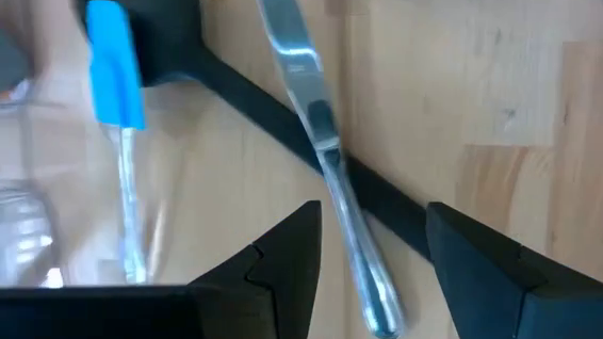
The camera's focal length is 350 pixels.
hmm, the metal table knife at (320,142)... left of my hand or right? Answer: left
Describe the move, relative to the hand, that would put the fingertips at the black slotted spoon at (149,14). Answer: 10.4 cm to the left, 6.3 cm up, 8.1 cm forward
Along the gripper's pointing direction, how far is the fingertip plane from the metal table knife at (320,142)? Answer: 6.5 cm
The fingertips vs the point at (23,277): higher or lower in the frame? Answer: higher
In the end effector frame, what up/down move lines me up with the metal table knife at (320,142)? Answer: 0.3 cm up
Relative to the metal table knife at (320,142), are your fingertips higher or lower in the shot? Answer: lower
